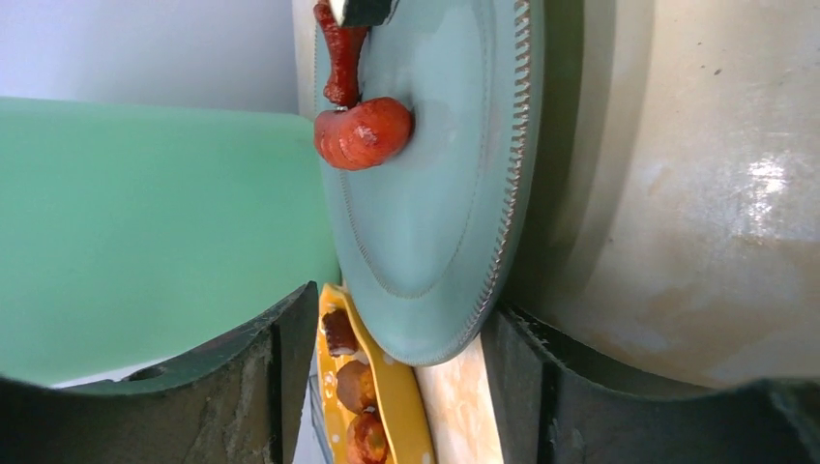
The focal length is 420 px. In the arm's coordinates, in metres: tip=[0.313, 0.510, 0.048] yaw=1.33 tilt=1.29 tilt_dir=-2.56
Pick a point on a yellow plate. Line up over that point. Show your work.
Yellow plate: pixel (402, 416)
Spot straight below the gripper: (436, 288)
Gap right in the image ≈ -0.043 m
Gap up in the image ≈ -0.077 m
Image right, in the arm's axes = (cos(yaw), sin(yaw)) = (cos(1.33), sin(1.33)) = (0.238, 0.971)
Image up, in the arm's axes = (-sin(yaw), cos(yaw)) = (-0.971, 0.238)
Move = gap right × image right + gap up × image up = -0.043 × (0.238, 0.971) + (-0.077) × (-0.971, 0.238) = (0.065, -0.060) m
New position = tip + move = (0.313, 0.510) + (0.065, -0.060) = (0.378, 0.450) m
Length of the move = √(0.065² + (-0.060)²) = 0.088 m
Lined up already (within 0.02 m)? 0.088 ≥ 0.02, so no
